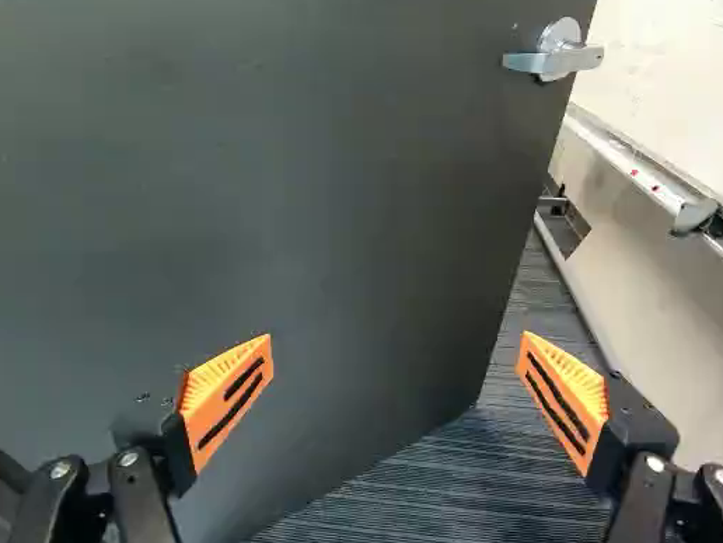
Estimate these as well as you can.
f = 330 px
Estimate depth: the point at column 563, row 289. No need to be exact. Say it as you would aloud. one hundred fifty-one centimetres
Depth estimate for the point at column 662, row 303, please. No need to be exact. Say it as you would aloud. ninety-eight centimetres
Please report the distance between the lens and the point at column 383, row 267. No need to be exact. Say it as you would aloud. fifty-seven centimetres
